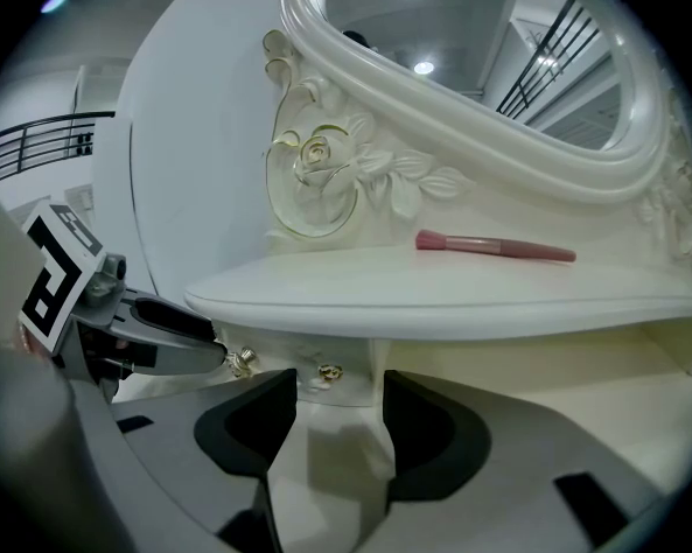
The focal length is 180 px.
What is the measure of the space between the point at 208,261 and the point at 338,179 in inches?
15.80

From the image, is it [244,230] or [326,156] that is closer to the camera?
[326,156]

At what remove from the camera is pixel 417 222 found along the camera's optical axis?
0.505 feet

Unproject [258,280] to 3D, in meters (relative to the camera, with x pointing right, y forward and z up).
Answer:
(-0.063, 0.118, -0.003)

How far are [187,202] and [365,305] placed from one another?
1.742 ft

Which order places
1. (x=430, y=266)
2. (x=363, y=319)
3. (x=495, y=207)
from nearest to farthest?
(x=363, y=319)
(x=430, y=266)
(x=495, y=207)

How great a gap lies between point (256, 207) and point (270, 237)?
8.5 centimetres

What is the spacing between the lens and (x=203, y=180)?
0.947ft

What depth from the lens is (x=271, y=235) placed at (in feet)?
0.727

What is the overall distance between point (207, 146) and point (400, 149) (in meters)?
0.388

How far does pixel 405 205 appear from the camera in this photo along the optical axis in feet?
0.504

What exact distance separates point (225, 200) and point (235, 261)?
124 mm

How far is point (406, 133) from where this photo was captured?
12.9 centimetres

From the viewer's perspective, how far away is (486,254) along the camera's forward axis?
0.104 m

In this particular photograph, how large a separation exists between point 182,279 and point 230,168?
0.465 metres

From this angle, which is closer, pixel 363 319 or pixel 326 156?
pixel 363 319

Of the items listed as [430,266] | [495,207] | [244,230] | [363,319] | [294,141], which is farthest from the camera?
[244,230]

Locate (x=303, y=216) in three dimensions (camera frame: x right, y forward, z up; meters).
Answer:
(-0.049, 0.197, 0.071)

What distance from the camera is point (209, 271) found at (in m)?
0.378

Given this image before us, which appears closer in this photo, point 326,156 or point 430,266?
point 430,266

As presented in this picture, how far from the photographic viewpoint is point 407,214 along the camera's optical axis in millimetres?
155

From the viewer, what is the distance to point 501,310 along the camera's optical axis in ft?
0.157

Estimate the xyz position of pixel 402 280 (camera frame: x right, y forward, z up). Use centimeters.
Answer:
(2.6, 8.1, -0.2)
